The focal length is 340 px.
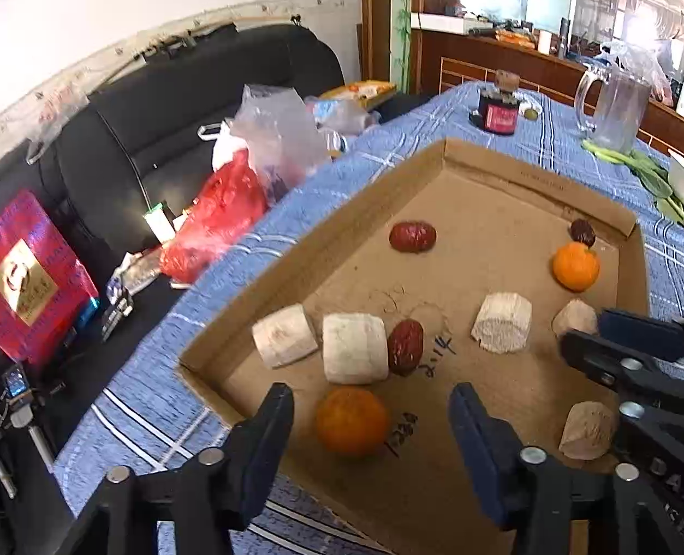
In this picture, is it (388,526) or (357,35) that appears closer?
(388,526)

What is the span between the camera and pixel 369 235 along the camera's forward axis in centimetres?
24.7

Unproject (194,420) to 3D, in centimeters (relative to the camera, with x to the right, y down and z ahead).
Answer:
(-7.8, 7.1, 15.0)

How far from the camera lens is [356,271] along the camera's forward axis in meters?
0.224

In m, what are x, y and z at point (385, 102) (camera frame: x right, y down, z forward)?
(0.143, -0.640, 1.093)

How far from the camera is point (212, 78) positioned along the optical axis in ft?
2.760

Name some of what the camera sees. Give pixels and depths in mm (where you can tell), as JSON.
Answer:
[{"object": "shallow cardboard tray", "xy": [483, 163], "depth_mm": 285}, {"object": "dark jar", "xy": [500, 109], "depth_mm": 370}, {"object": "black sofa", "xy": [183, 98], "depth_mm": 801}, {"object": "glass pitcher", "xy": [617, 109]}]

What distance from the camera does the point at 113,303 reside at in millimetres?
642

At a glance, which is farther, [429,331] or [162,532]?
[429,331]

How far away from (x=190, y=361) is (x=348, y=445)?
3.36 inches

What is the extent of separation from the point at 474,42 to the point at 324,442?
1227 millimetres

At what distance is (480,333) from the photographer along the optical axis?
17.0 cm

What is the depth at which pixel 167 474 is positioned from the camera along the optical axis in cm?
6.8

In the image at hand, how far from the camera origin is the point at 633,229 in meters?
0.211

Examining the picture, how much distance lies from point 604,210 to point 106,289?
3.131 ft

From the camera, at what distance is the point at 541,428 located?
13.9 centimetres

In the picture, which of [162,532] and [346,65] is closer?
[162,532]

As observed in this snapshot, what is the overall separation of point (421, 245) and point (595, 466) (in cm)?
17.8
